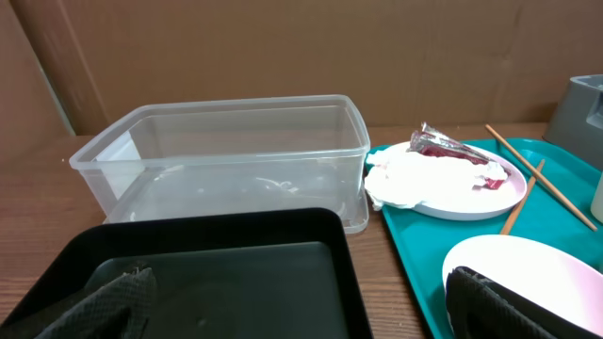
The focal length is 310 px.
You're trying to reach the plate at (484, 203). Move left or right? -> It's right for the plate at (484, 203).
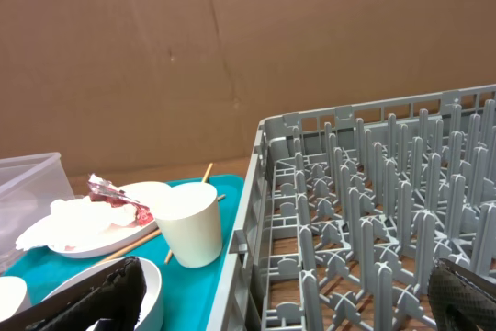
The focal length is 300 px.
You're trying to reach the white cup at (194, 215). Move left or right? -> It's left for the white cup at (194, 215).
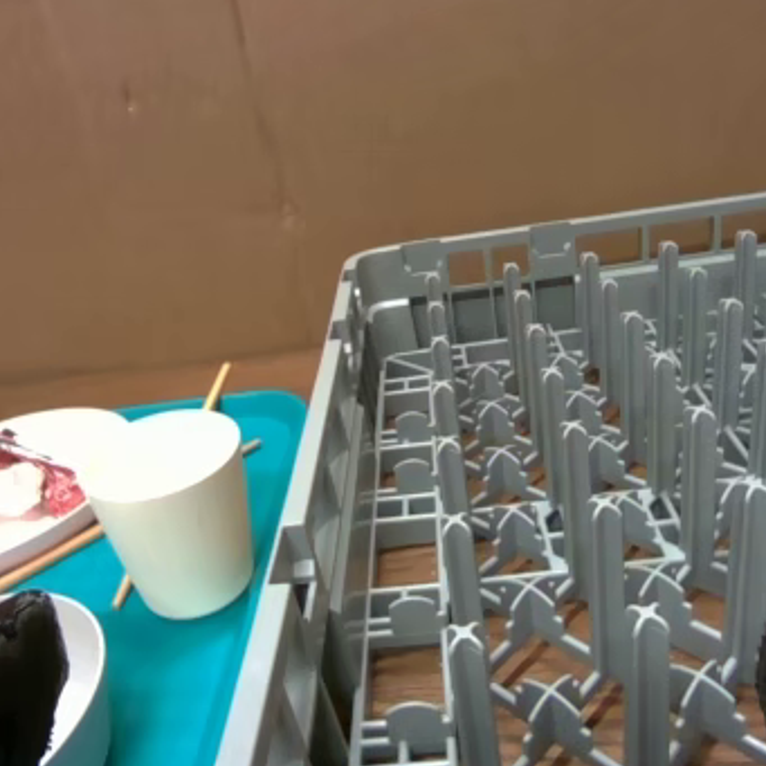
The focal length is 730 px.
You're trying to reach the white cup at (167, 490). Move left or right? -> It's left for the white cup at (167, 490).
